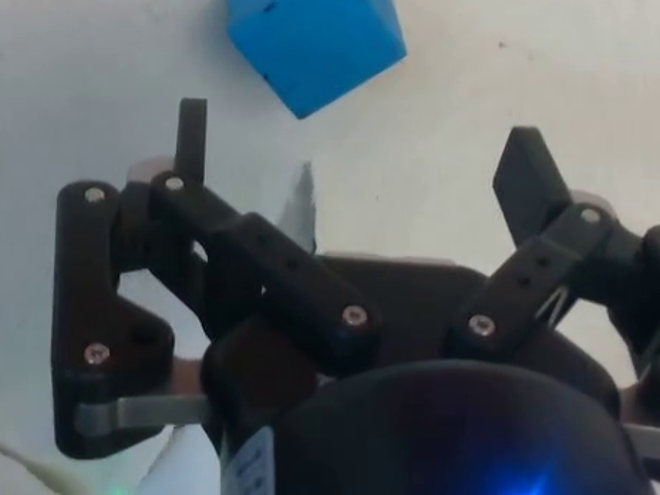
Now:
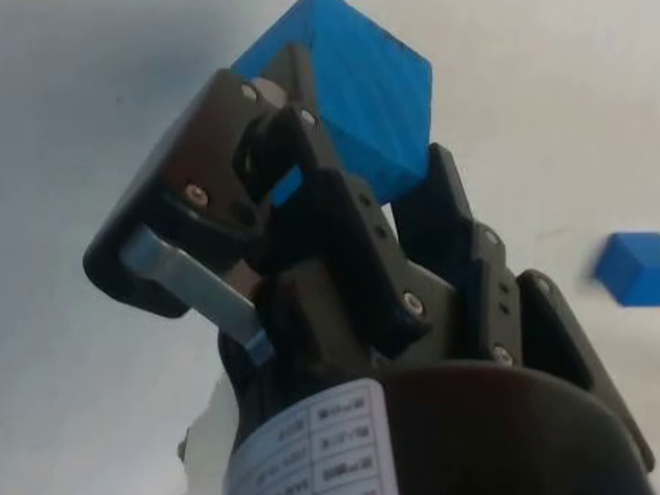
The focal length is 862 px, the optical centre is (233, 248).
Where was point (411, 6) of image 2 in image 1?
out of view
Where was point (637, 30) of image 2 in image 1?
out of view
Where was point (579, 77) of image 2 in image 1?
out of view
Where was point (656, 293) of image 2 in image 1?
out of view
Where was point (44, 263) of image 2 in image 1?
[68, 72]
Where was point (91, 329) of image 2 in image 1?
[129, 157]
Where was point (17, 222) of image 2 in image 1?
[32, 18]
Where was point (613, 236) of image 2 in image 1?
out of view
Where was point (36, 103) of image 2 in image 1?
out of view
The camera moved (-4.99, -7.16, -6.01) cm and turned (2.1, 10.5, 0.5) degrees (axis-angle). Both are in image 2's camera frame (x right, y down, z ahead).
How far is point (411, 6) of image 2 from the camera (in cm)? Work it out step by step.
Same point in image 1: out of view, so can't triangulate
Depth by eye ≈ 36.6 cm
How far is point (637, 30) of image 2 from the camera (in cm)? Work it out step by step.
Same point in image 1: out of view, so can't triangulate
Depth by eye ≈ 38.8 cm
